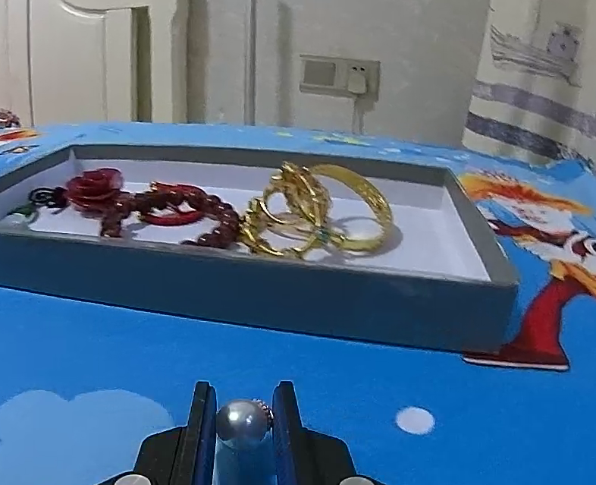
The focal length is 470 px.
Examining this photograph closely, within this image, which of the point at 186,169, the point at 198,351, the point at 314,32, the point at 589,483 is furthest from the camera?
the point at 314,32

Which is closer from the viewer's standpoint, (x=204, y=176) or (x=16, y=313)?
(x=16, y=313)

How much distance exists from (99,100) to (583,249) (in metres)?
1.087

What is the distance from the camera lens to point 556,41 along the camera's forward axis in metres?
0.612

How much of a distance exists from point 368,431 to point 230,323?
74 mm

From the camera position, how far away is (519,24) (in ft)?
2.078

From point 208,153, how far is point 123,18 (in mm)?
846

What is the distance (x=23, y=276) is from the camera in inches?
7.51

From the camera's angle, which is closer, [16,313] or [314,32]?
[16,313]

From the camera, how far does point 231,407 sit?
116mm

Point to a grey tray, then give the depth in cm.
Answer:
(209,288), 17.8 cm

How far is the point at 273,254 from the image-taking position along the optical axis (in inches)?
8.92

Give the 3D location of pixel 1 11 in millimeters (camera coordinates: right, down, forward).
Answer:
(-777, -661, 980)

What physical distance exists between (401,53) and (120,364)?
38.43 inches

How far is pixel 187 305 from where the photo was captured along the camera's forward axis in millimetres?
183

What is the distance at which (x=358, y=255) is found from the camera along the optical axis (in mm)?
247

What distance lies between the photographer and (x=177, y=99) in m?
1.027

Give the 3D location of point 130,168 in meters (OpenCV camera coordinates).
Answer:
(-0.127, -0.059, 0.341)
